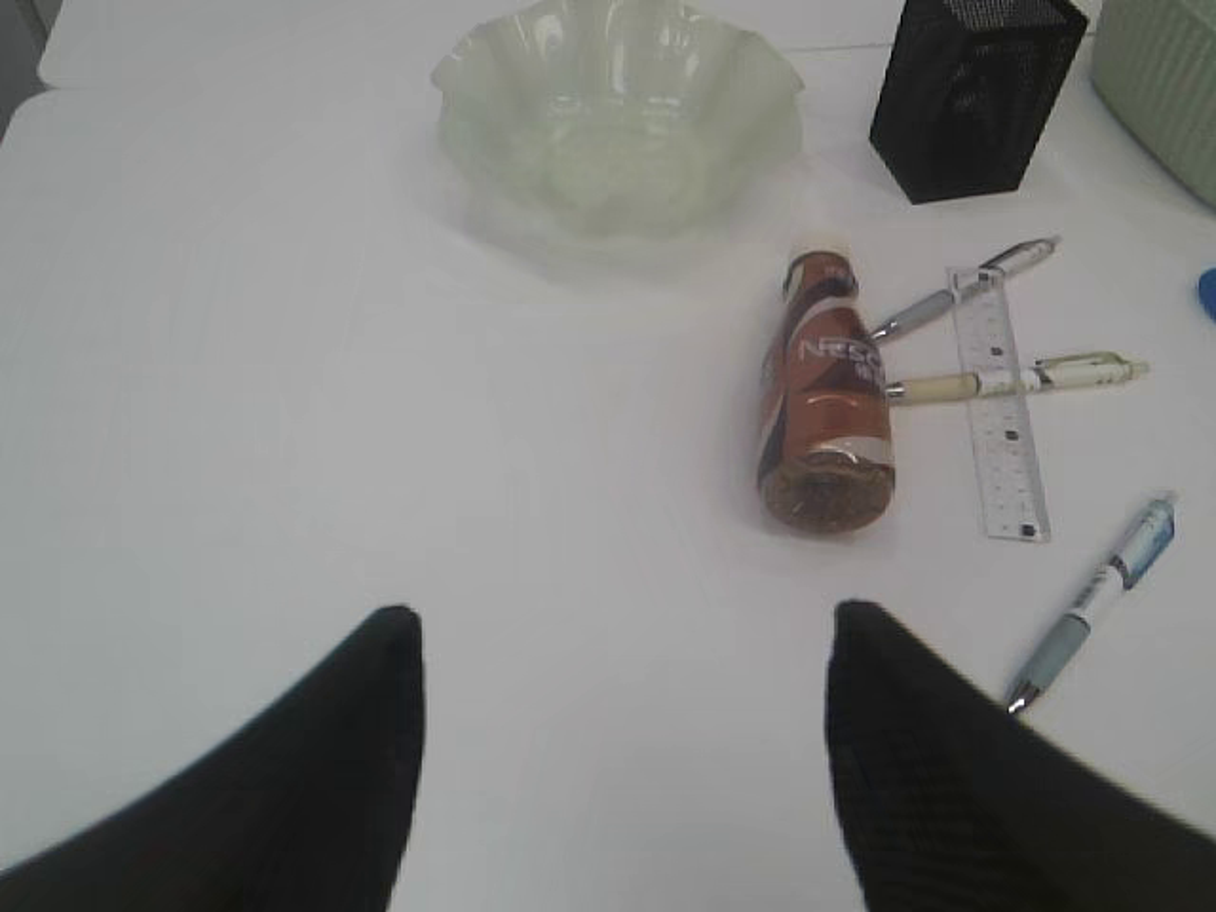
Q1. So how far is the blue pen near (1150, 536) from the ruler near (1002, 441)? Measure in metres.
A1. 0.073 metres

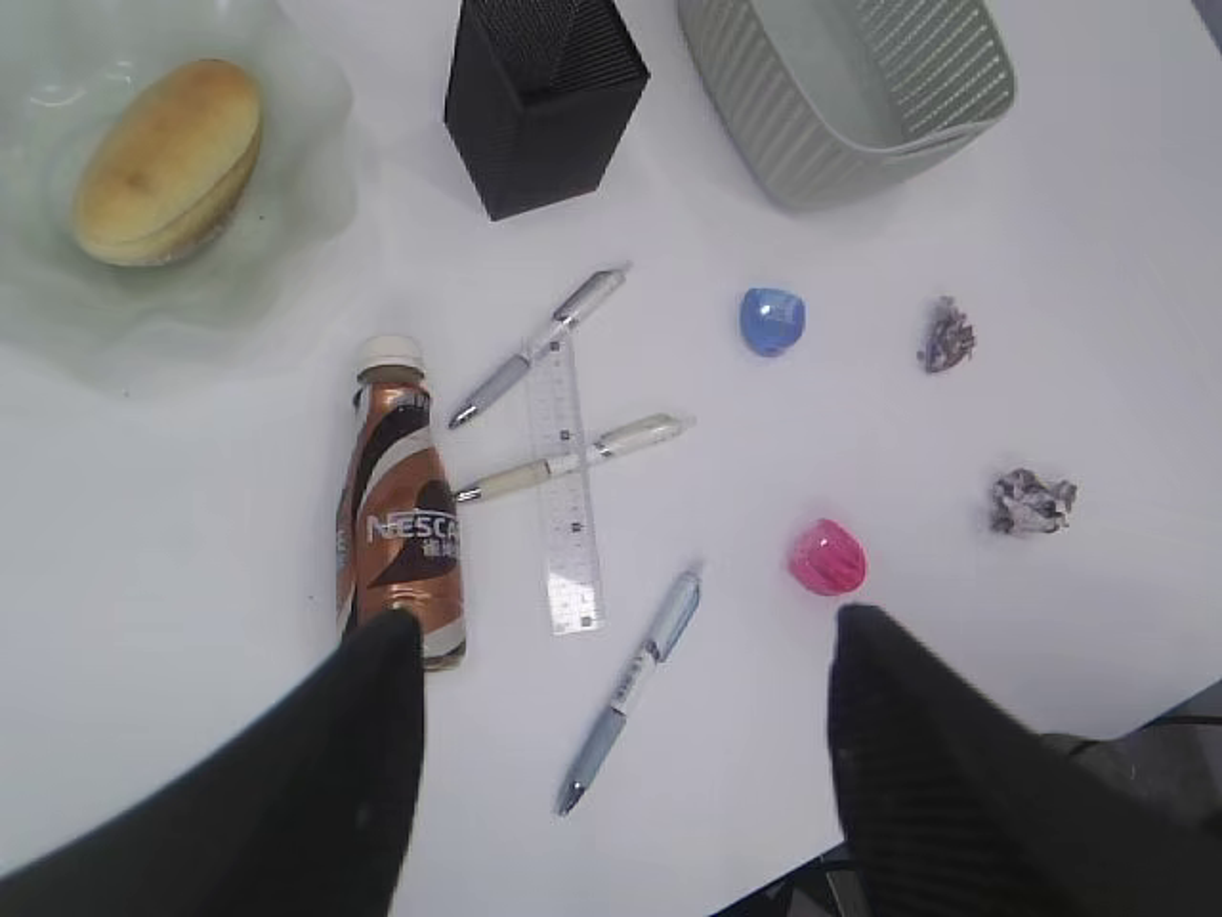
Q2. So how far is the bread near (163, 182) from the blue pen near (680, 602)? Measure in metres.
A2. 0.324 metres

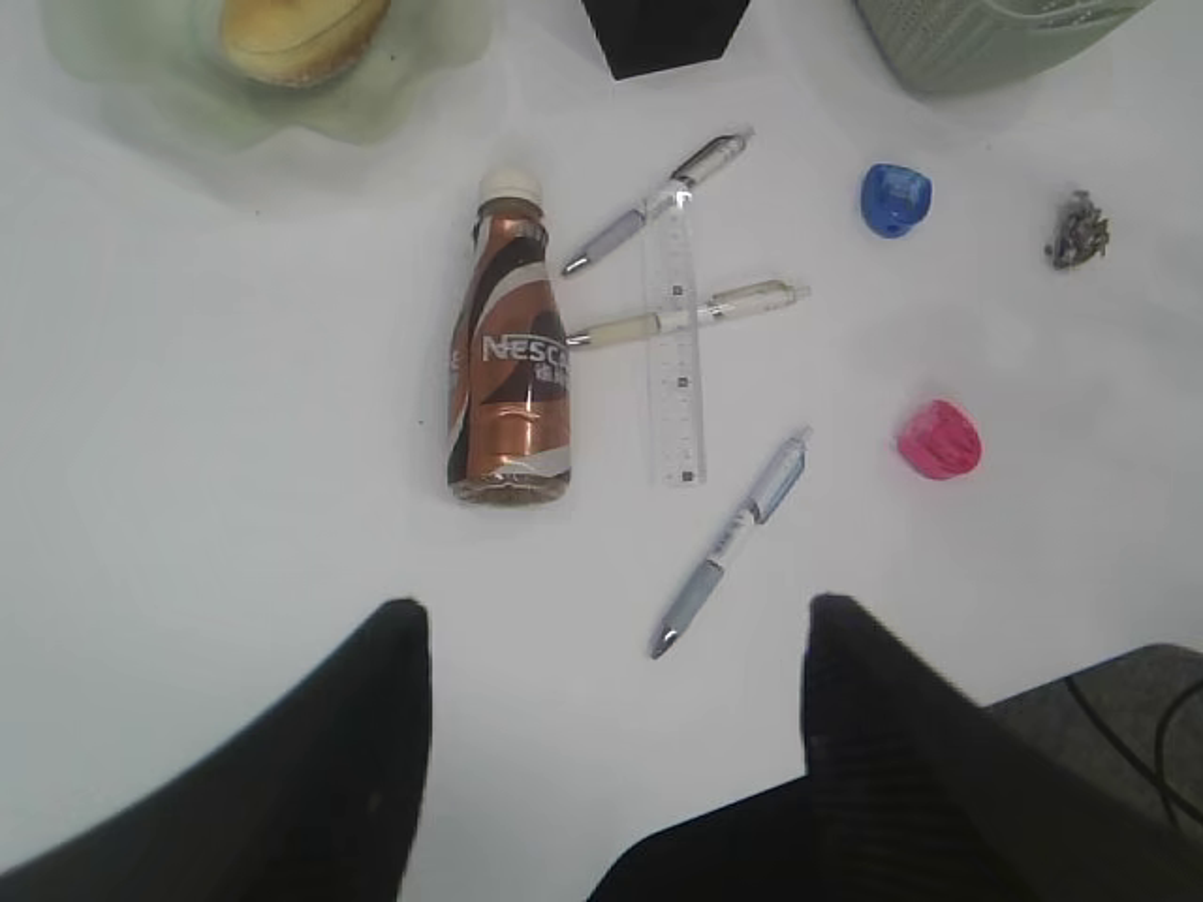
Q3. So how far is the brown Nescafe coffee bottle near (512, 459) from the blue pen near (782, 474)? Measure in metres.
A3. 0.155 metres

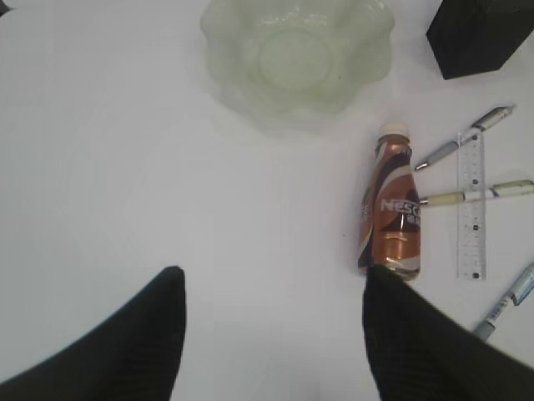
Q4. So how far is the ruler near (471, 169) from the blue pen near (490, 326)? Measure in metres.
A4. 0.164 metres

